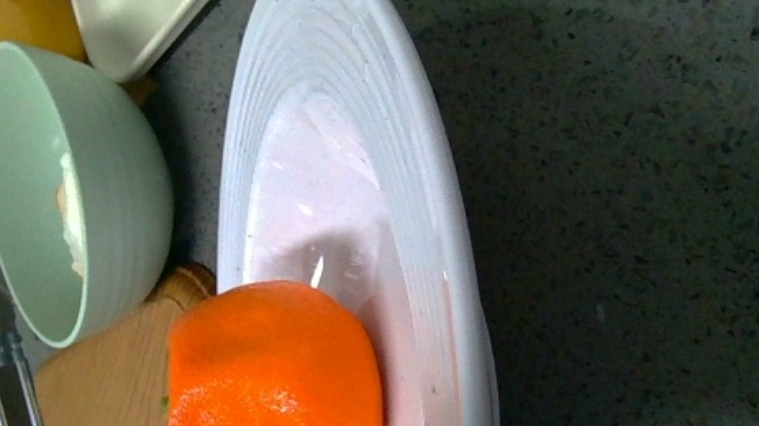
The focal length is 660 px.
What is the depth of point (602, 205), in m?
0.148
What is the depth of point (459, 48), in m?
0.171
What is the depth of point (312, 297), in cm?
17.3
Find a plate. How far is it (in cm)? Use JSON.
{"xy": [341, 202], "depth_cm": 18.4}
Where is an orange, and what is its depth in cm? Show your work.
Position in the image: (276, 415)
Endpoints: (171, 406), (381, 406)
Apparent size = 381 - 171 = 210 px
Real size ≈ 5.2 cm
Depth = focal length * real size / apparent size = 660 * 5.2 / 210 = 16.3 cm
